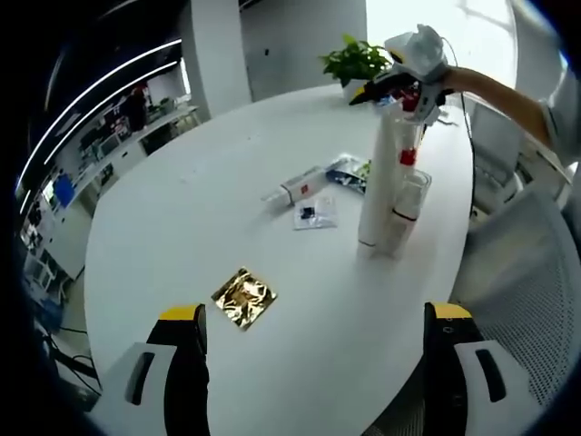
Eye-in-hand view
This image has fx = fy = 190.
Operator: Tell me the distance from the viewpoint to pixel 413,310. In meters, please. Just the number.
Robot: 0.186
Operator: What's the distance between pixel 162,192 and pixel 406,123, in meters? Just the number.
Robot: 0.546
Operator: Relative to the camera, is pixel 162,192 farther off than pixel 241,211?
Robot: yes
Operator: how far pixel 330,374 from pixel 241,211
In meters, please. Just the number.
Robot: 0.280
